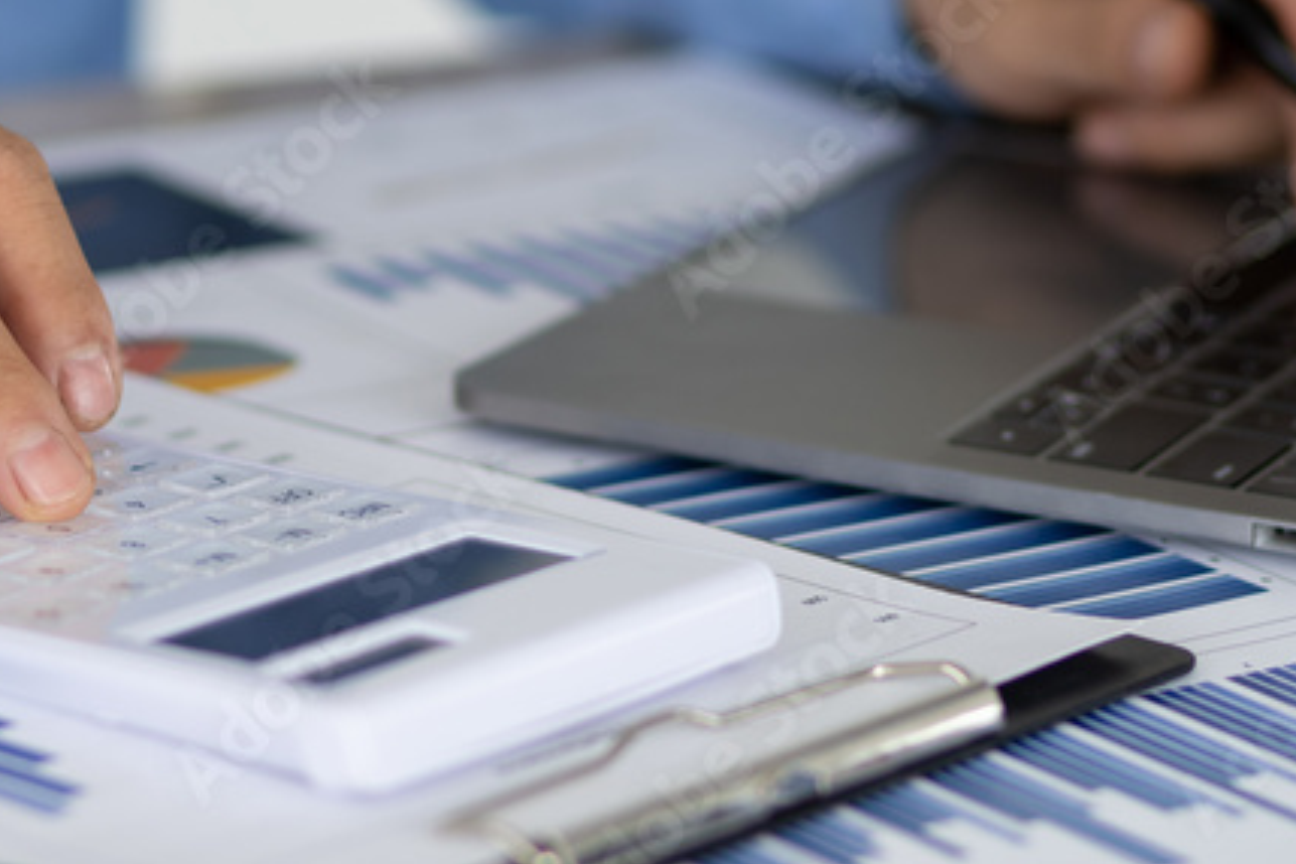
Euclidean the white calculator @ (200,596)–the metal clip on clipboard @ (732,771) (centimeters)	8.5
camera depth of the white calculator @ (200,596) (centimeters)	53.8
